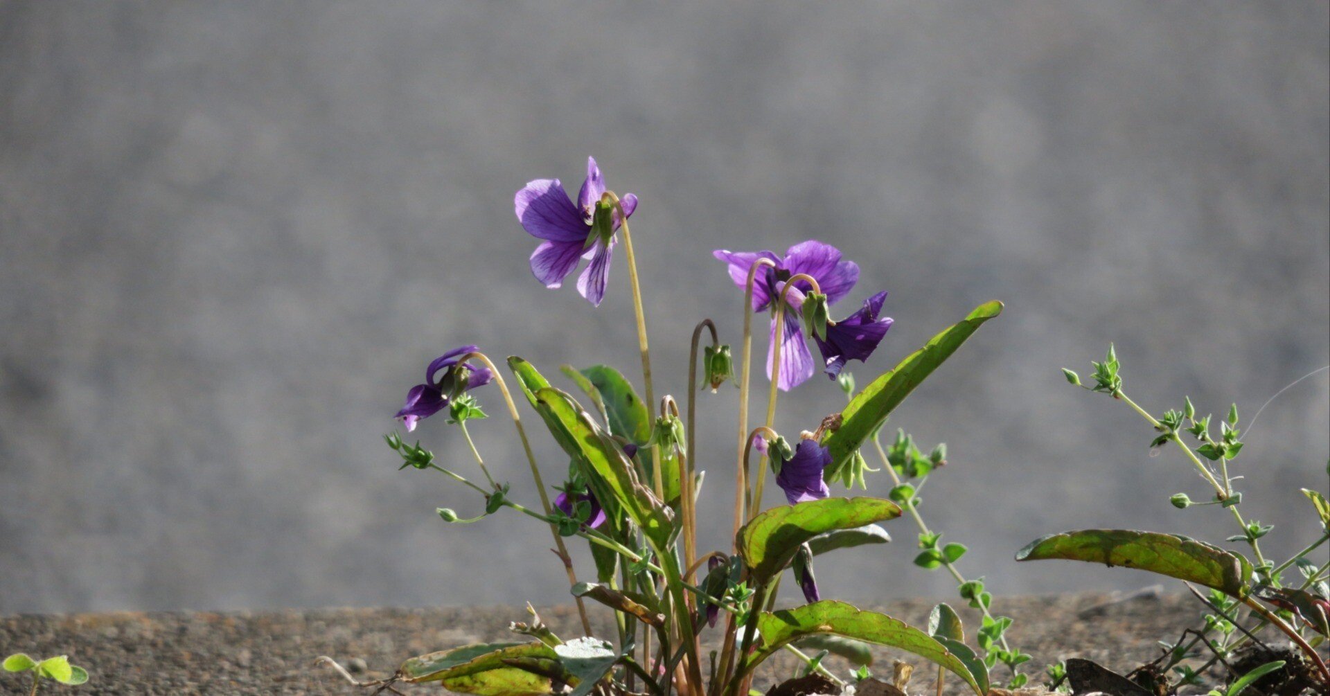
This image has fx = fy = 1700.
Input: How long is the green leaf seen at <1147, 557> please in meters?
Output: 0.032m.
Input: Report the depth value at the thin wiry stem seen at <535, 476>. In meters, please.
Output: Maybe 0.249m.
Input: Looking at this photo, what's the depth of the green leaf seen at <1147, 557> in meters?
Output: Looks like 0.234m.
